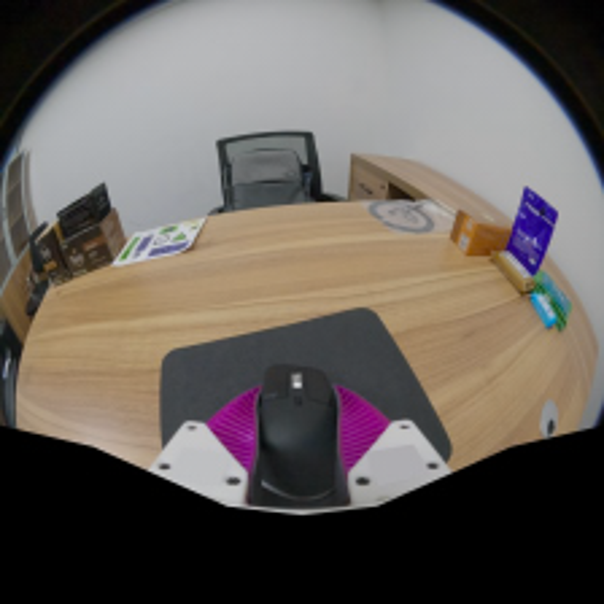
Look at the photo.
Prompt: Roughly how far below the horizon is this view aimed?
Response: 46 degrees

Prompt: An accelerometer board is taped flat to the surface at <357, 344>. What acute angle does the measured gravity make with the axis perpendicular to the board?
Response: 1 degree

